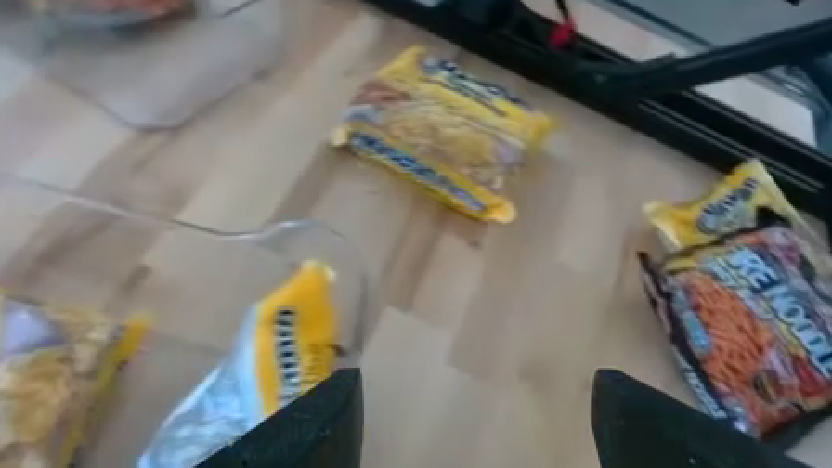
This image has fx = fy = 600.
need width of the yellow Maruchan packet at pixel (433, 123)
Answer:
12.1 cm
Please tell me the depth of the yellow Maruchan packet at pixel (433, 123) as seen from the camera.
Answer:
40.1 cm
